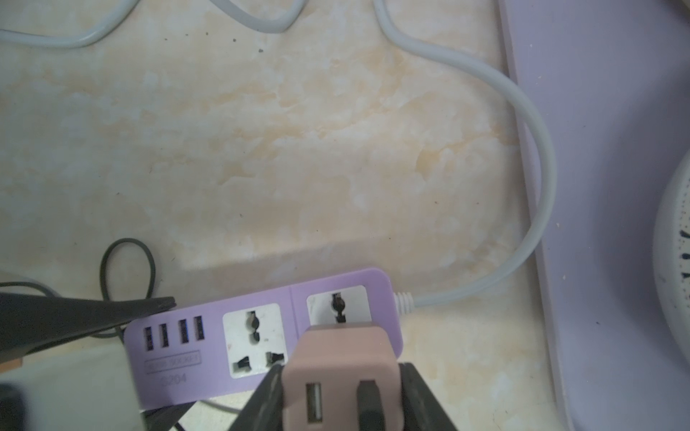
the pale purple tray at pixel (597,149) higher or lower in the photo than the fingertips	higher
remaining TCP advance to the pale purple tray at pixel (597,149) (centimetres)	9.7
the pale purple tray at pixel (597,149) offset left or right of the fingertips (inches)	right: 6.5
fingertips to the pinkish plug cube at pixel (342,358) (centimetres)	2.1
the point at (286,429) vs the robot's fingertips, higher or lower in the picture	lower
